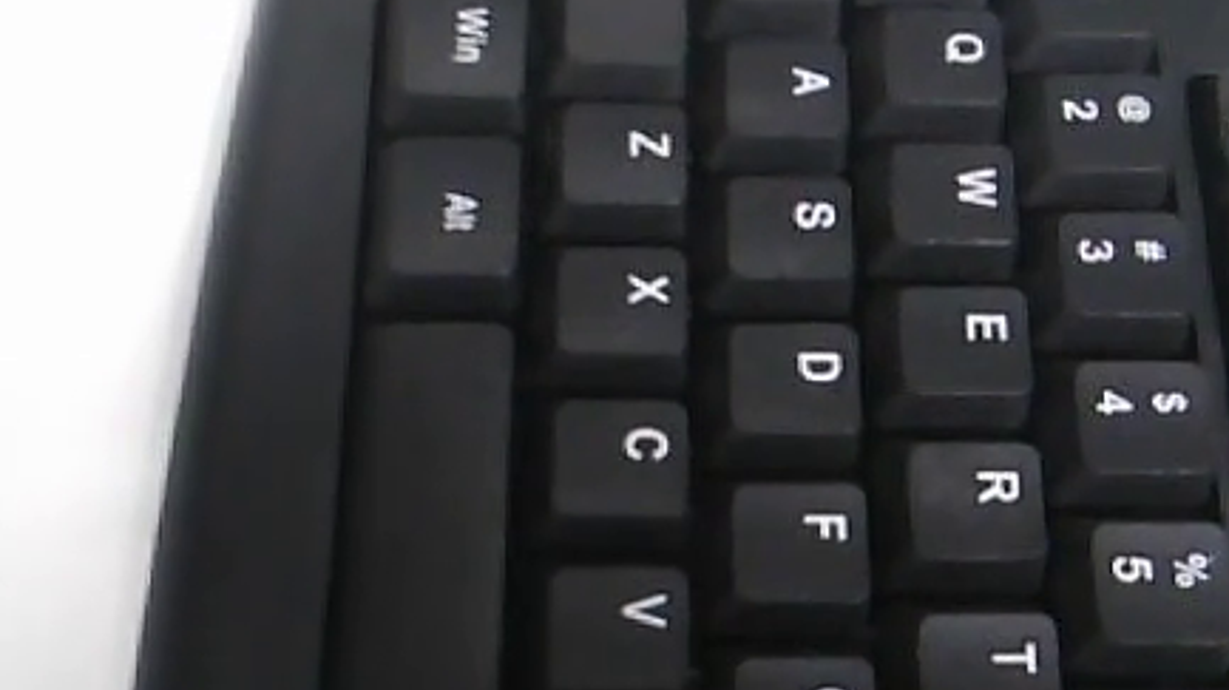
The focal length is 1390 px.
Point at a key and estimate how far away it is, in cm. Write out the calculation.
Pixel: (449, 194)
Edge pixels: (441, 316), (447, 140)
Size in pixels = √((447 - 441)² + (316 - 140)²) = 176 px
True size ≈ 2.1 cm
Distance from the camera = focal length × true size / size in pixels = 1390 × 2.1 / 176 = 16.6 cm
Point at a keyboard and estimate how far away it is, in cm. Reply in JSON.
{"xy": [864, 342], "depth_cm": 15.8}
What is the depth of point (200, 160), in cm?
18.0
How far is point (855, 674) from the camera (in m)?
0.142
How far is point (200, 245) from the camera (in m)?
0.176
